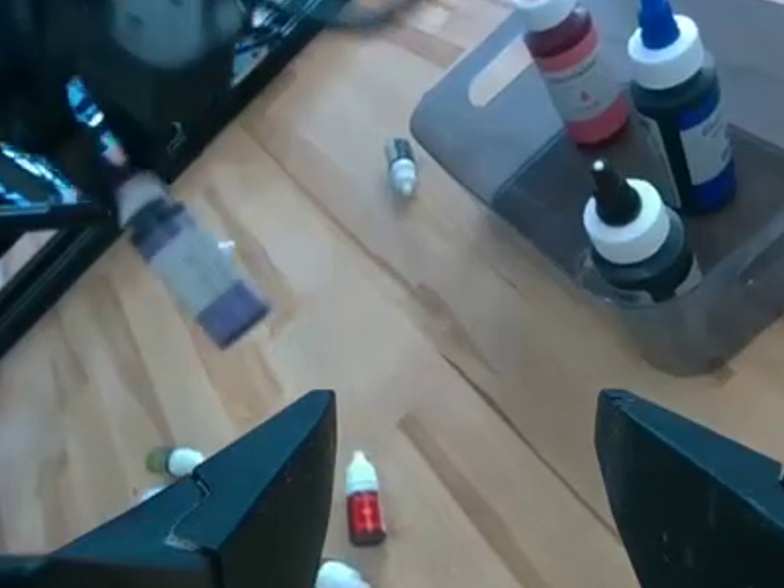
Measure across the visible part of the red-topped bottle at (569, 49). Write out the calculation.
True size ≈ 3.1 cm
Edges: (538, 65), (596, 37)
Size in pixels = √((596 - 538)² + (65 - 37)²) = 64 px
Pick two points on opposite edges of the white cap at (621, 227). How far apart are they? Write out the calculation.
True size ≈ 2.7 cm
Edges: (592, 243), (663, 205)
Size in pixels = √((663 - 592)² + (243 - 205)²) = 81 px
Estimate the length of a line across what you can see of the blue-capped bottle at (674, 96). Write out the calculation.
True size ≈ 3.2 cm
Edges: (636, 104), (718, 87)
Size in pixels = √((718 - 636)² + (104 - 87)²) = 84 px
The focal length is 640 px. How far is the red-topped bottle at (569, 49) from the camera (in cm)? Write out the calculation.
Depth = focal length · true size / size in pixels = 640 · 3.1 / 64 = 31.0 cm
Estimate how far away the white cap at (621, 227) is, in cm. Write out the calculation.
Depth = focal length · true size / size in pixels = 640 · 2.7 / 81 = 21.3 cm
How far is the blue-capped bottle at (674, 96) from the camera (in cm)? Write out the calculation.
Depth = focal length · true size / size in pixels = 640 · 3.2 / 84 = 24.4 cm
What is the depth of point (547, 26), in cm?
31.4
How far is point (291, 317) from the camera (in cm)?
44.1
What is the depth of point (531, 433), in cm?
31.0
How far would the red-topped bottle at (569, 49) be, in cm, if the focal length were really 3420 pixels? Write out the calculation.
Depth = focal length · true size / size in pixels = 3420 · 3.1 / 64 = 165.7 cm
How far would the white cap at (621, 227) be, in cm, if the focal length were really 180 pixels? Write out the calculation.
Depth = focal length · true size / size in pixels = 180 · 2.7 / 81 = 6.0 cm
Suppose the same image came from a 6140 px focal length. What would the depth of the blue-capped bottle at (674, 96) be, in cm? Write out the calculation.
Depth = focal length · true size / size in pixels = 6140 · 3.2 / 84 = 233.9 cm
